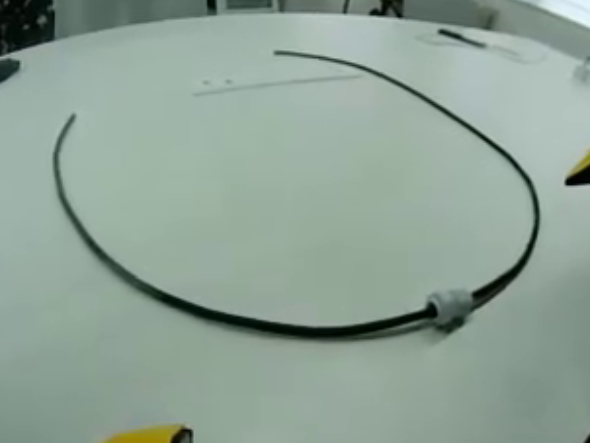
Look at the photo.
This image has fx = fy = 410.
I'd like the distance from the camera to the gland located at (450, 307). Measure in millimeters. Use a full sentence.
Looking through the camera, the gland located at (450, 307) is about 251 mm away.
So how far is the point at (133, 402) from the gland located at (450, 307)? Measure in millimeters. Use a full sentence.
The segment joining the point at (133, 402) and the gland located at (450, 307) has a length of 205 mm.
What's the depth to the point at (79, 194)? Measure in millimeters. Use a full sentence.
The camera is separated from the point at (79, 194) by 355 mm.
Using depth, how far is the point at (374, 12) from the point at (79, 194)? Measure in millimeters. Use a full sentence.
From the point at (374, 12) to the point at (79, 194) it is 3389 mm.
distance the point at (557, 61) and the point at (96, 67)
Measure in millimeters. Use a full sentence.
The point at (557, 61) and the point at (96, 67) sit about 1637 mm from each other.
Does the point at (434, 432) fall at a range of less than 100 mm from the camera?
No
